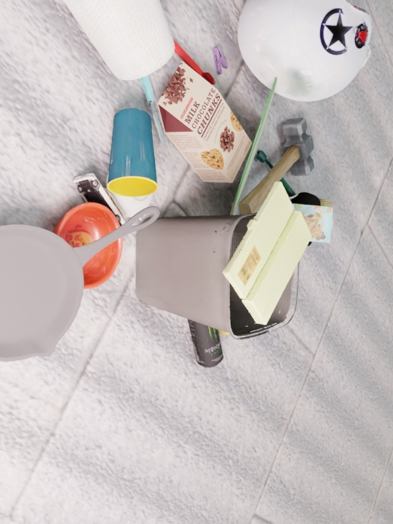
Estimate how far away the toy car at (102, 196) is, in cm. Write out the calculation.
Edges: (85, 174), (120, 224)
True size ≈ 9.6 cm
Size in the image = √((120 − 85)² + (224 − 174)²) = 61 px
Focal length ≈ 670 px
Depth = focal length × true size ÷ size in the image = 670 × 9.6 ÷ 61 = 105.4 cm
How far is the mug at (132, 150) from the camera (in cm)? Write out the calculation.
Edges: (130, 108), (132, 176)
True size ≈ 10.7 cm
Size in the image = √((132 − 130)² + (176 − 108)²) = 68 px
Depth = focal length × true size ÷ size in the image = 670 × 10.7 ÷ 68 = 105.4 cm
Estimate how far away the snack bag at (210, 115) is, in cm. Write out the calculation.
Edges: (167, 83), (238, 172)
True size ≈ 19.9 cm
Size in the image = √((238 − 167)² + (172 − 83)²) = 114 px
Depth = focal length × true size ÷ size in the image = 670 × 19.9 ÷ 114 = 117.0 cm
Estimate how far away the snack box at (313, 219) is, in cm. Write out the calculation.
Edges: (323, 200), (323, 243)
True size ≈ 8.8 cm
Size in the image = 243 − 200 = 43 px
Depth = focal length × true size ÷ size in the image = 670 × 8.8 ÷ 43 = 137.1 cm
